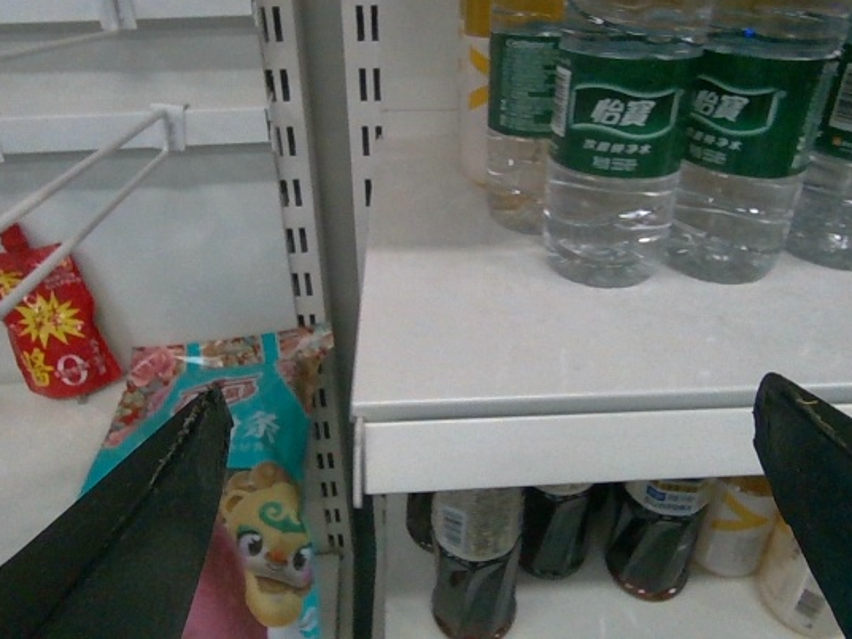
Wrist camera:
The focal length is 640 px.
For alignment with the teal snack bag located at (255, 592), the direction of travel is left.
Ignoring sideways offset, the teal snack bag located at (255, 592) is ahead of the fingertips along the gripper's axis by 16.9 centimeters.
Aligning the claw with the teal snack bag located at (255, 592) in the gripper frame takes 11.6 centimeters to the left and 30.5 centimeters down.
